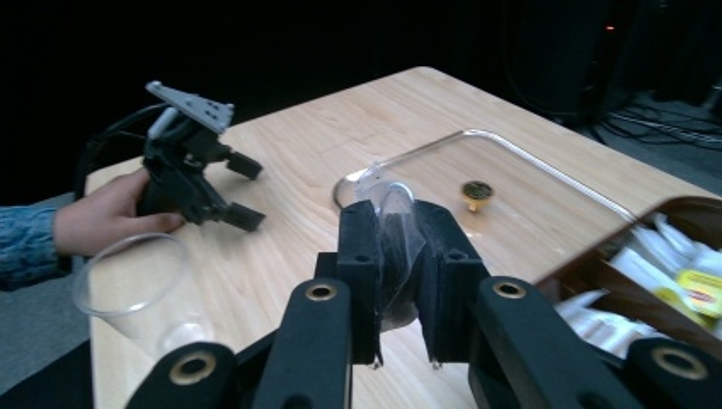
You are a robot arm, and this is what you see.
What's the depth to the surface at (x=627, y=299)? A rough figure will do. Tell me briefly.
That's 1 foot.
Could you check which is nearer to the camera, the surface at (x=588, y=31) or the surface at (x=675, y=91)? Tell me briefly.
Going with the surface at (x=588, y=31).
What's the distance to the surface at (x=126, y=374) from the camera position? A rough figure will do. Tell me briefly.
About 1 foot from the camera.
